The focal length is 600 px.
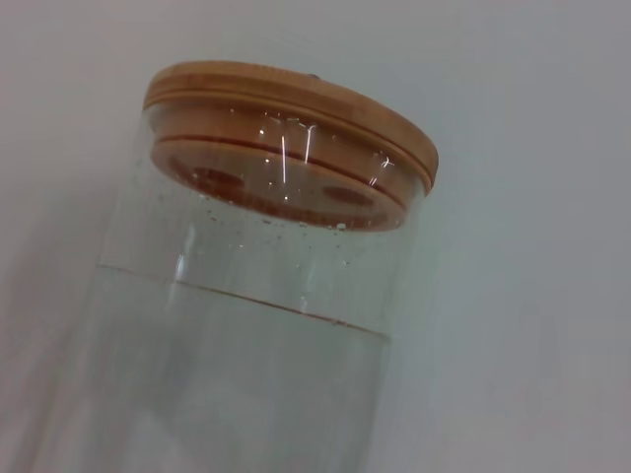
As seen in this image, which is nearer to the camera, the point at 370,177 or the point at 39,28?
the point at 370,177

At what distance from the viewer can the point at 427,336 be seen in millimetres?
404

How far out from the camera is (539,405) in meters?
0.411

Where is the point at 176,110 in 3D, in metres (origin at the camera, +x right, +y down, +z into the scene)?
(-0.056, -0.055, 0.258)

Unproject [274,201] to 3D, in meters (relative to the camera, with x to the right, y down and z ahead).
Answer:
(-0.019, -0.022, 0.342)

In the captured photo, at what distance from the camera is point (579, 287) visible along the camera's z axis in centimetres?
42.1

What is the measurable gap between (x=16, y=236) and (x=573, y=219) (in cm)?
36.3

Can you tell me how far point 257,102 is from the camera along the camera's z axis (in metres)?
0.238

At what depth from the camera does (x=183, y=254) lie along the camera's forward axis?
0.345m

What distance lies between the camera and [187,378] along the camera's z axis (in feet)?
1.157

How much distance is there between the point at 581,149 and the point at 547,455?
0.699 feet

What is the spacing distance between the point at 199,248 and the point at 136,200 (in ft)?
0.158

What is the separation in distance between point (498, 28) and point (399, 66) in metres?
0.078

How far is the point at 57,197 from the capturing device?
36.5 centimetres

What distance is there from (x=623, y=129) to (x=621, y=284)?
0.362ft

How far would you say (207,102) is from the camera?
0.808 ft

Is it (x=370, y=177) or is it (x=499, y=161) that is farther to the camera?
(x=499, y=161)

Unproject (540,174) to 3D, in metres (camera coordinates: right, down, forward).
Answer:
(0.162, -0.045, 0.423)

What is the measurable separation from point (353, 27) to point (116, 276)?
22.6 centimetres

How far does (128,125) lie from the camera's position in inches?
14.74

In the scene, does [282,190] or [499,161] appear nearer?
[282,190]
